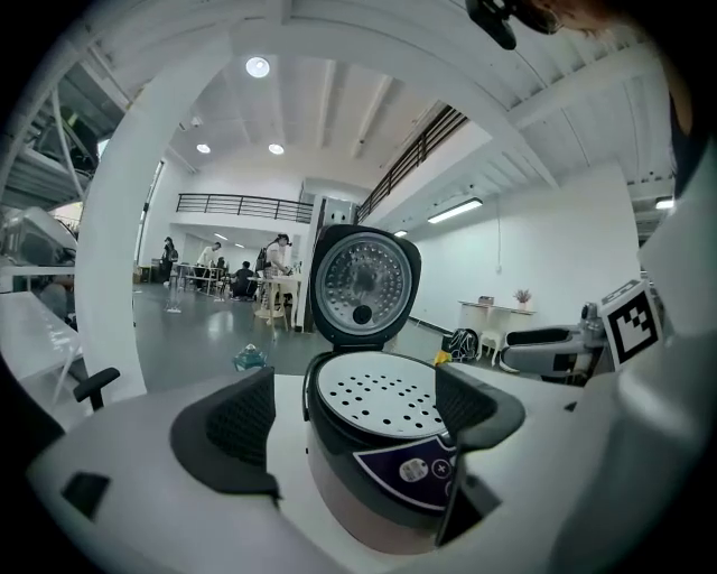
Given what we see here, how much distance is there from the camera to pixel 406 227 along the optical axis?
428.0cm

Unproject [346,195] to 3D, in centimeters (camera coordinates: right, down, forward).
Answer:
(-45.3, -337.4, 588.8)

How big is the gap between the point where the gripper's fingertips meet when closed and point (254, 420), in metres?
0.077

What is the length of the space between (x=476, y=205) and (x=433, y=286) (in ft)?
6.291

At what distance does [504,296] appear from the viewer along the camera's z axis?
6.688ft

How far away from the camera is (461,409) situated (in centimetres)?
5.7

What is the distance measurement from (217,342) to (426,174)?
3.503 metres

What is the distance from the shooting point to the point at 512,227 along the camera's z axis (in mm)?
1933

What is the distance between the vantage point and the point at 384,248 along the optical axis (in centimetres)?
37.5

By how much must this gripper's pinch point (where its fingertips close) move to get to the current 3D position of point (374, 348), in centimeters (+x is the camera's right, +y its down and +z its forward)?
(3.1, 9.9, 28.7)

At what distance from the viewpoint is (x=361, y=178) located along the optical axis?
5754 millimetres

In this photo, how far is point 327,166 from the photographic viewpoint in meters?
5.340

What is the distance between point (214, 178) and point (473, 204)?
24.274 feet

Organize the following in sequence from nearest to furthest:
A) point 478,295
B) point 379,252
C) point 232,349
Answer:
point 379,252, point 232,349, point 478,295

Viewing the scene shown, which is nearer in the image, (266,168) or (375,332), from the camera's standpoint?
(375,332)

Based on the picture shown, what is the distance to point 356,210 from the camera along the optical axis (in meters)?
5.934

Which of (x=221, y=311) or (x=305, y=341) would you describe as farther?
(x=221, y=311)

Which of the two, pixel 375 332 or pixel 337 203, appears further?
pixel 337 203

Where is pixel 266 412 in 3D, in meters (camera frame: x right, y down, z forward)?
(-0.042, 0.058, 0.061)

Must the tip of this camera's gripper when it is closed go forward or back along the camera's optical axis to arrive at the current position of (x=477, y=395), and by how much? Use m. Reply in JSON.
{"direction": "back", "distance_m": 0.061}

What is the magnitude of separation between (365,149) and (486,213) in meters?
4.707

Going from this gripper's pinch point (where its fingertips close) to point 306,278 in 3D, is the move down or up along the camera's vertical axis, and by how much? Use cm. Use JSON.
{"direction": "up", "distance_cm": 15.4}

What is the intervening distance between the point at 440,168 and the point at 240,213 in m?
5.884

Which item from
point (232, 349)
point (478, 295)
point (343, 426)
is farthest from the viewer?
point (478, 295)

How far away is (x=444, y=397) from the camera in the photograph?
0.071m

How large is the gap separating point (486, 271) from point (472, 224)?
0.935 meters

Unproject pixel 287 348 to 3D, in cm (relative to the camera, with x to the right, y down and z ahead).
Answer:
(-83.9, 73.3, 183.7)
